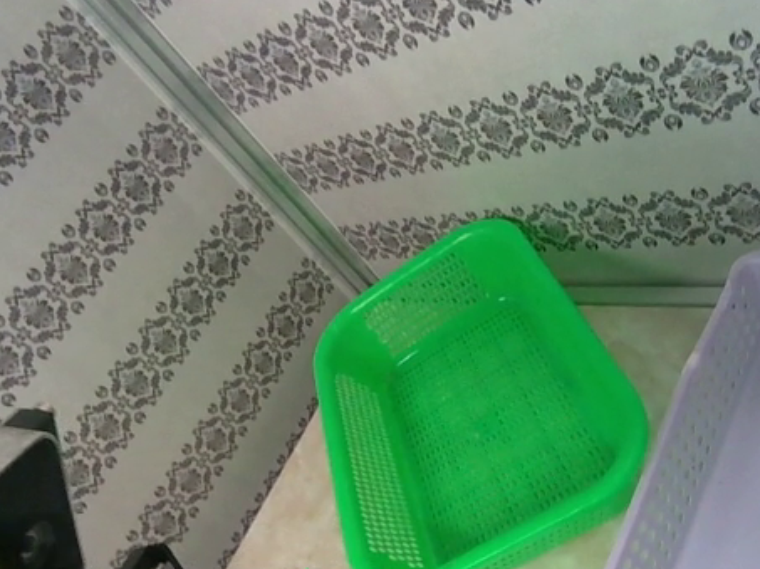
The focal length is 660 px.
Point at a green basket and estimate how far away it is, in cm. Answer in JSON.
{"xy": [487, 428], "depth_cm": 66.7}
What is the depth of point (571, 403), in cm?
62.2
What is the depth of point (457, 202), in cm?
72.1
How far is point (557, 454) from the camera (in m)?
0.600
